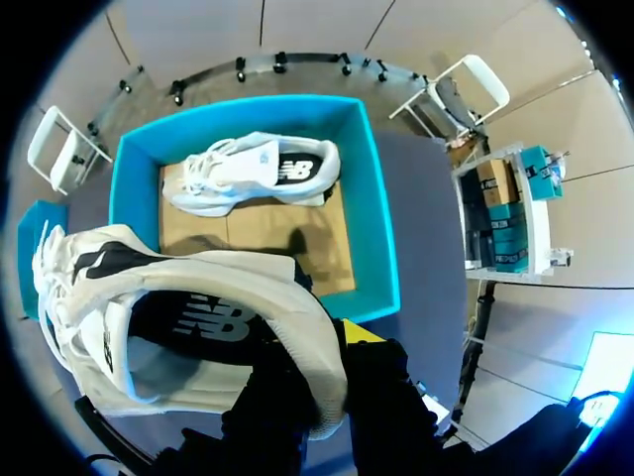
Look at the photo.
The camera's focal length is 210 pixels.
Could you estimate how far the spot at (x=329, y=173) is from the camera (centimeters)?
Around 26.2 centimetres.
From this vantage point, how far off is the spot at (x=392, y=137) (centimeters)?
Around 42.4 centimetres.
what depth is the spot at (x=502, y=316) at
In centimeters, please.
Around 126.2 centimetres.
how far away is the spot at (x=304, y=226) from the camera in this shot
In centimeters, please.
Around 35.8 centimetres.
How far is it from the spot at (x=392, y=137) over to the spot at (x=502, y=316) (centimeters)?
Around 180.4 centimetres.
distance camera the spot at (x=298, y=175)
In centimeters, please.
Around 31.5 centimetres.
Next: the spot at (x=472, y=271) or the spot at (x=444, y=93), which is closer to the camera?
The spot at (x=444, y=93).
Length of the straight line joining the spot at (x=298, y=175) and the spot at (x=329, y=173) (centimeters)?
Around 7.3 centimetres.
